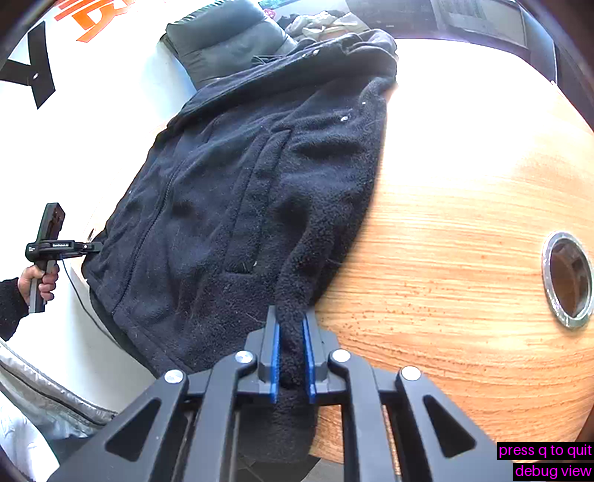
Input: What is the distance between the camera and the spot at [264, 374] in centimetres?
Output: 7.2
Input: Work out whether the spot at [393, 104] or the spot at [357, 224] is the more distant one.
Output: spot at [393, 104]
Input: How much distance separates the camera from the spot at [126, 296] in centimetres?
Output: 22.5
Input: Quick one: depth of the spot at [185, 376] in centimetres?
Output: 6.4
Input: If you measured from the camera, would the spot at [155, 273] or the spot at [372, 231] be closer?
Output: spot at [372, 231]
